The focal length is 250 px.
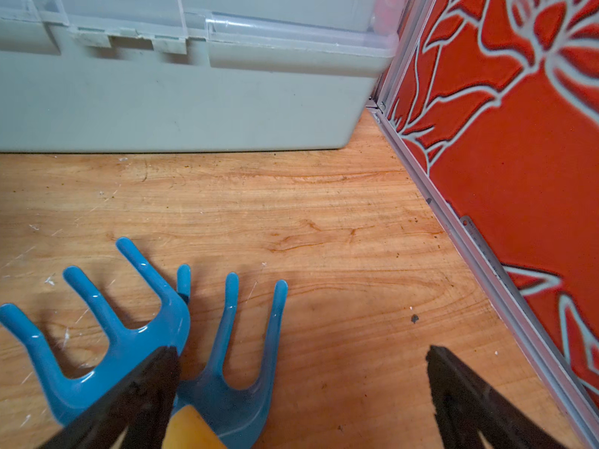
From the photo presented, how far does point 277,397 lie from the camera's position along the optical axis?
15.2 centimetres

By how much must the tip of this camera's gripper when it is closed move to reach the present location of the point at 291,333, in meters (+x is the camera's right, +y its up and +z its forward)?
(-0.009, -0.021, 0.079)

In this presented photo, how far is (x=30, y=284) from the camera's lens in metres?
0.170

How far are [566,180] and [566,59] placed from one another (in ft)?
0.333

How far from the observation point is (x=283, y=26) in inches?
7.45

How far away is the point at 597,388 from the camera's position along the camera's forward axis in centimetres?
22.0

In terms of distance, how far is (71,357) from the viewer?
15.1 centimetres

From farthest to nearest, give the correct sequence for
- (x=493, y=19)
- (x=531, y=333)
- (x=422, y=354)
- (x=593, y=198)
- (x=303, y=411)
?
(x=493, y=19) → (x=531, y=333) → (x=593, y=198) → (x=422, y=354) → (x=303, y=411)

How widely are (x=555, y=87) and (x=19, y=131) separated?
0.475 metres

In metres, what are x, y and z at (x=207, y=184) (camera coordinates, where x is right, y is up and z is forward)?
(-0.089, 0.037, 0.247)

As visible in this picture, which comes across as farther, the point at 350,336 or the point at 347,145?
the point at 347,145

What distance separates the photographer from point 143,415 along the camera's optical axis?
82 millimetres

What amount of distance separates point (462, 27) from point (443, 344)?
362 mm

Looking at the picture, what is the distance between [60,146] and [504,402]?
13.13 inches

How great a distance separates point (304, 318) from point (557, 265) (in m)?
0.256

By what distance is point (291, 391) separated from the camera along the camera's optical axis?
15.5 cm

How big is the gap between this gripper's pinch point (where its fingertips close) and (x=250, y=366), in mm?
80

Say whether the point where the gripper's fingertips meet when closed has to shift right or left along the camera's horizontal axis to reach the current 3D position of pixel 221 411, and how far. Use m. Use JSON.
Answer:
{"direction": "left", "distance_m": 0.045}

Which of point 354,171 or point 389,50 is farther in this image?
point 354,171

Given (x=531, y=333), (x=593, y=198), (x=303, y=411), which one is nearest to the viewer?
(x=303, y=411)

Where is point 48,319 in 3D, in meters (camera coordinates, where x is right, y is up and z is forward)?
(-0.154, -0.054, 0.160)

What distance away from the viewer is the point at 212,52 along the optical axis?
0.188 m

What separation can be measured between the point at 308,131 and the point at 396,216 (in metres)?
0.128

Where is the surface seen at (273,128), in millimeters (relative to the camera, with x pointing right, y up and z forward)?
(-27, 94, 260)

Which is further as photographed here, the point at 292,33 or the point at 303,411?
the point at 292,33

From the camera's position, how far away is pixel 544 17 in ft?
0.754

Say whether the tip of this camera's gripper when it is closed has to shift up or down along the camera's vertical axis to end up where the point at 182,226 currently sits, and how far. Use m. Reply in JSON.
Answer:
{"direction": "up", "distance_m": 0.047}
